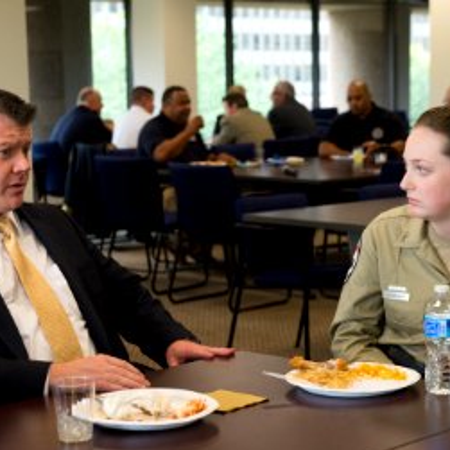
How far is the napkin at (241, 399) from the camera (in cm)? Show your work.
Edges: (216, 411), (266, 398)
Physical size ≈ 10.4 cm
Size in pixels = √((266 - 216)² + (411 - 398)²) = 52 px
Focal length ≈ 1170 px
Distance from the camera = focal length × physical size / size in pixels = 1170 × 10.4 / 52 = 234.0 cm
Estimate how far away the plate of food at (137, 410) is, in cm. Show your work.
Edges: (73, 408), (217, 408)
Physical size ≈ 27.1 cm
Size in pixels = 217 - 73 = 144 px
Distance from the camera = focal length × physical size / size in pixels = 1170 × 27.1 / 144 = 220.2 cm
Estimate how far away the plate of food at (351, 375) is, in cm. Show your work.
Edges: (284, 373), (416, 383)
Physical size ≈ 27.4 cm
Size in pixels = √((416 - 284)² + (383 - 373)²) = 132 px
Distance from the camera = focal length × physical size / size in pixels = 1170 × 27.4 / 132 = 242.9 cm
